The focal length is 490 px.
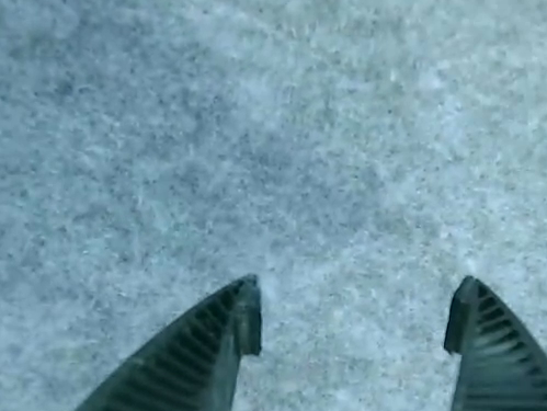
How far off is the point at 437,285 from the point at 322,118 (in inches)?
2.41

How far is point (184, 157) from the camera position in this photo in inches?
5.78

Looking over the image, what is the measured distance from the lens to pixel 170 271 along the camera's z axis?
147 mm

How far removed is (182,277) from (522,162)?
0.356 feet

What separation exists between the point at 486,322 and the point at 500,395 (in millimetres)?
20

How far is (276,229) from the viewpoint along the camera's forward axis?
0.147 meters

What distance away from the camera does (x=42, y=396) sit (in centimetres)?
14.6

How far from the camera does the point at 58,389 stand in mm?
146

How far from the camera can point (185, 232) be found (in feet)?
0.482

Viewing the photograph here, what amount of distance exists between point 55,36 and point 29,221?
54 mm

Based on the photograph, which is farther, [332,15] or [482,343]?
[332,15]

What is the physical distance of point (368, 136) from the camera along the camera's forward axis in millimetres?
147

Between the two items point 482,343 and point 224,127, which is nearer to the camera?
point 482,343

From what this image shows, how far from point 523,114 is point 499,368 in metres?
0.091

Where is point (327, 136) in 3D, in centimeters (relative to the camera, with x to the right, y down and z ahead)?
(1.6, -2.1, 14.7)

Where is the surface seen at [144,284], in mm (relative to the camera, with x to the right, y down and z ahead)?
(-37, 23, 147)

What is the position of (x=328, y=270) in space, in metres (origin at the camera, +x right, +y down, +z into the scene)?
(0.016, 0.019, 0.147)

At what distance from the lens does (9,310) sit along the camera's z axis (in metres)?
0.146

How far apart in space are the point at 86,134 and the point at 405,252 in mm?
100

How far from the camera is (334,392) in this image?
14.8 cm

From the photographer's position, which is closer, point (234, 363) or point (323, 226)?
point (234, 363)
